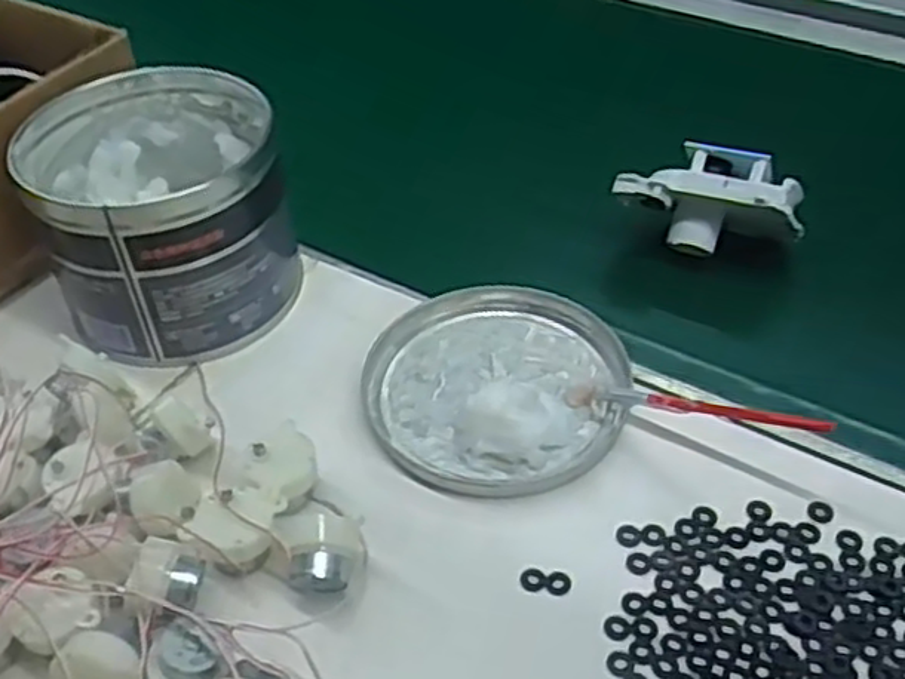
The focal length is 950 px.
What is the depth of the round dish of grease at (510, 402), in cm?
47.4
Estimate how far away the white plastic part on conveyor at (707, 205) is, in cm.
52.8
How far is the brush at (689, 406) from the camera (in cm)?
43.3
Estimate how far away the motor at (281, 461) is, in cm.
42.6
